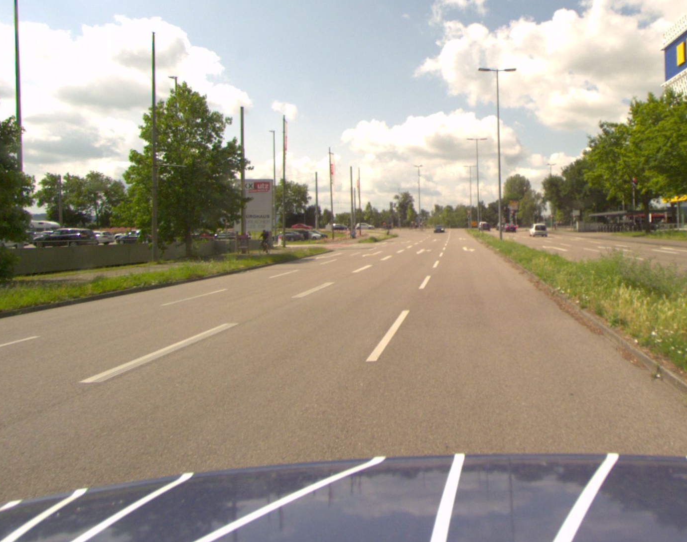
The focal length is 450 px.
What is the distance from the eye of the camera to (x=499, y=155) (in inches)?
1135

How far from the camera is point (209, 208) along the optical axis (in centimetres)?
2990

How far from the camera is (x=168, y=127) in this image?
27.8 metres

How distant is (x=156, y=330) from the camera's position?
9.53 m

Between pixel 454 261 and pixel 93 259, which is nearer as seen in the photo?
pixel 454 261

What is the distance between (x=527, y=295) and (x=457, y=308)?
80.8 inches

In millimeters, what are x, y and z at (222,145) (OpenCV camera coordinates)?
(-6585, -7420, 28697)

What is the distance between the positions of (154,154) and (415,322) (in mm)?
20617

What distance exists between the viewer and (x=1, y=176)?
15967 millimetres

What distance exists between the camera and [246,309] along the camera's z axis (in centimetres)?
1136

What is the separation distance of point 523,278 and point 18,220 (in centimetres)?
1646

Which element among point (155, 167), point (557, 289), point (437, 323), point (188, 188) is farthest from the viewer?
point (188, 188)

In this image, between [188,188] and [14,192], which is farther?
[188,188]

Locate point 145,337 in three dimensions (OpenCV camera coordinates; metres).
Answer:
(-3.17, 1.08, 9.06)

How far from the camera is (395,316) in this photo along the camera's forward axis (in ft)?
28.8

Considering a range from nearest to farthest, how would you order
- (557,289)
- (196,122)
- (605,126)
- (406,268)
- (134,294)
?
(557,289), (134,294), (406,268), (196,122), (605,126)

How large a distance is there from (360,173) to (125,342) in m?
65.3

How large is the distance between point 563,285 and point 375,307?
3.97m

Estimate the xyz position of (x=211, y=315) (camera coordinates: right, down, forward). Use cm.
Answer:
(-255, 89, 1075)

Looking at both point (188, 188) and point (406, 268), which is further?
point (188, 188)

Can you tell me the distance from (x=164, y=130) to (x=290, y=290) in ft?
58.2

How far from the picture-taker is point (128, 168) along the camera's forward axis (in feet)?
93.6

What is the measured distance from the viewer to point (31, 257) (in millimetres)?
27332
